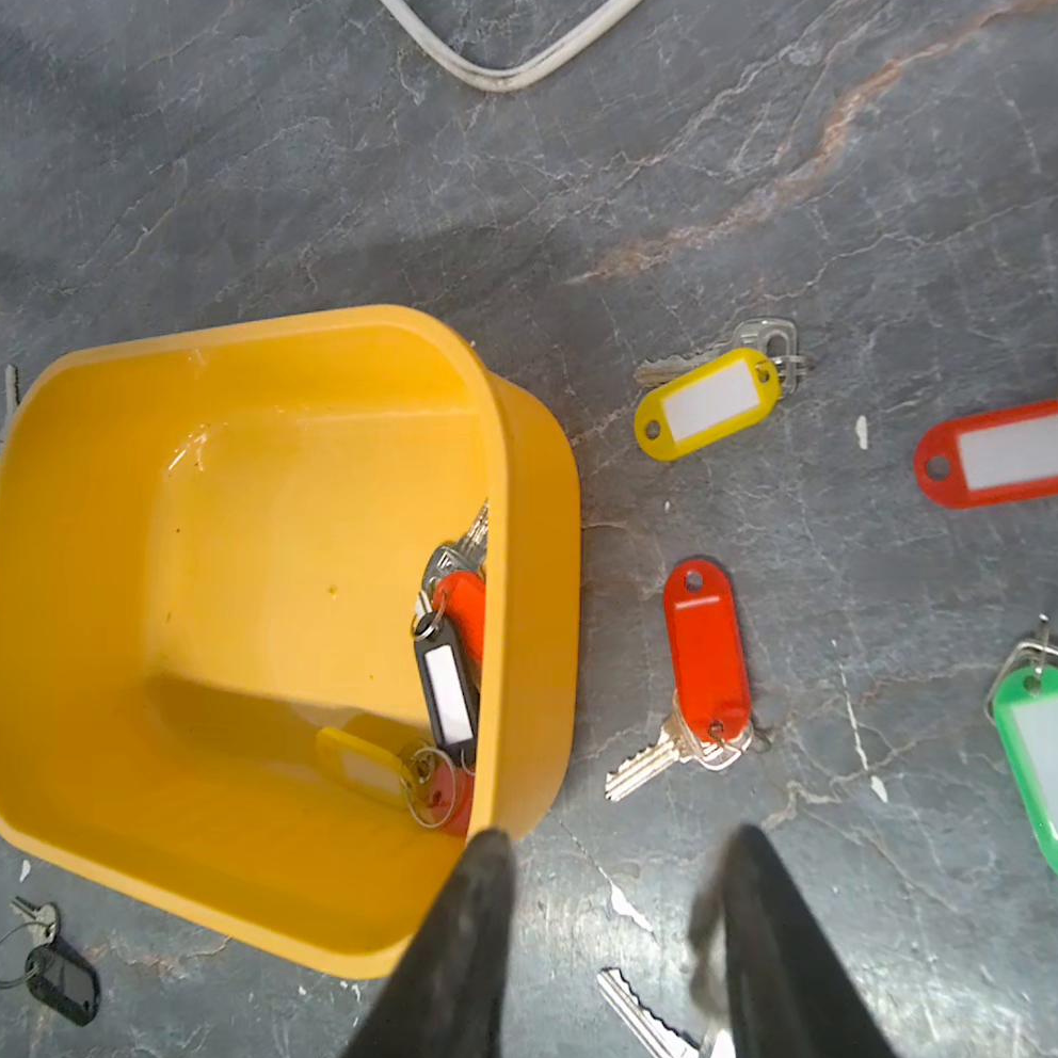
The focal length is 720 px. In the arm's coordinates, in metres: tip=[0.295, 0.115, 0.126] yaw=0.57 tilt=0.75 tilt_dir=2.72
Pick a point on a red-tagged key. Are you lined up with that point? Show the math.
Red-tagged key: pixel (1018, 454)
Going straight down, the gripper lands at: (815, 688)
Offset right in the image ~ 0.054 m
Offset up in the image ~ 0.059 m
Image right, in the arm's axes = (cos(yaw), sin(yaw)) = (cos(0.57), sin(0.57)) = (0.842, 0.540)
Image up, in the arm's axes = (-sin(yaw), cos(yaw)) = (-0.540, 0.842)
Move = offset right * image right + offset up * image up = 0.054 * (0.842, 0.540) + 0.059 * (-0.540, 0.842) = (0.014, 0.079) m
Goal = tip + move = (0.295, 0.115) + (0.014, 0.079) = (0.309, 0.194) m
Distance to move = sqrt(0.014**2 + 0.079**2) = 0.080 m
Lined up (within 0.02 m)? 0.080 >= 0.02, so no
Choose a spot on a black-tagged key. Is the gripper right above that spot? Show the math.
Black-tagged key: pixel (58, 970)
Going straight down, the gripper lands at: (815, 688)
Offset right in the image ~ -0.344 m
Offset up in the image ~ -0.146 m
Image right, in the arm's axes = (cos(yaw), sin(yaw)) = (cos(0.57), sin(0.57)) = (0.842, 0.540)
Image up, in the arm's axes = (-sin(yaw), cos(yaw)) = (-0.540, 0.842)
Move = offset right * image right + offset up * image up = -0.344 * (0.842, 0.540) + (-0.146) * (-0.540, 0.842) = (-0.211, -0.309) m
Goal = tip + move = (0.295, 0.115) + (-0.211, -0.309) = (0.084, -0.194) m
Distance to move = sqrt((-0.211)**2 + (-0.309)**2) = 0.374 m
Lined up (within 0.02 m)? 0.374 >= 0.02, so no
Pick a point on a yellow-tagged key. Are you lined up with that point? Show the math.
Yellow-tagged key: pixel (712, 401)
Going straight down, the gripper lands at: (815, 688)
Offset right in the image ~ -0.028 m
Offset up in the image ~ 0.079 m
Image right, in the arm's axes = (cos(yaw), sin(yaw)) = (cos(0.57), sin(0.57)) = (0.842, 0.540)
Image up, in the arm's axes = (-sin(yaw), cos(yaw)) = (-0.540, 0.842)
Move = offset right * image right + offset up * image up = -0.028 * (0.842, 0.540) + 0.079 * (-0.540, 0.842) = (-0.066, 0.051) m
Goal = tip + move = (0.295, 0.115) + (-0.066, 0.051) = (0.229, 0.166) m
Distance to move = sqrt((-0.066)**2 + 0.051**2) = 0.083 m
Lined up (within 0.02 m)? 0.083 >= 0.02, so no
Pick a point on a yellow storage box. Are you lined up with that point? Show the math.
Yellow storage box: pixel (236, 477)
Going straight down, the gripper lands at: (815, 688)
Offset right in the image ~ -0.247 m
Offset up in the image ~ 0.062 m
Image right, in the arm's axes = (cos(yaw), sin(yaw)) = (cos(0.57), sin(0.57)) = (0.842, 0.540)
Image up, in the arm's axes = (-sin(yaw), cos(yaw)) = (-0.540, 0.842)
Move = offset right * image right + offset up * image up = -0.247 * (0.842, 0.540) + 0.062 * (-0.540, 0.842) = (-0.241, -0.081) m
Goal = tip + move = (0.295, 0.115) + (-0.241, -0.081) = (0.054, 0.034) m
Distance to move = sqrt((-0.241)**2 + (-0.081)**2) = 0.254 m
Lined up (within 0.02 m)? 0.254 >= 0.02, so no
